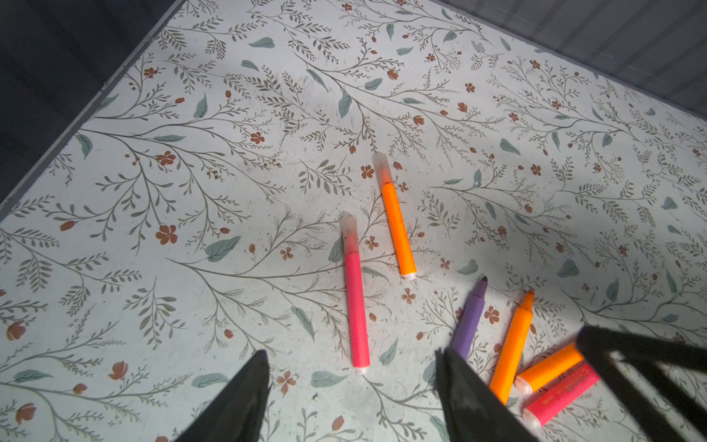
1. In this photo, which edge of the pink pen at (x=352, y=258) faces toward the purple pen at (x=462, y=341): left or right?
right
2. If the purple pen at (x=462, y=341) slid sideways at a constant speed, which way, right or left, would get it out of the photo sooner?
right
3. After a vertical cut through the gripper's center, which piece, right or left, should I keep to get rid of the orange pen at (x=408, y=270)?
left
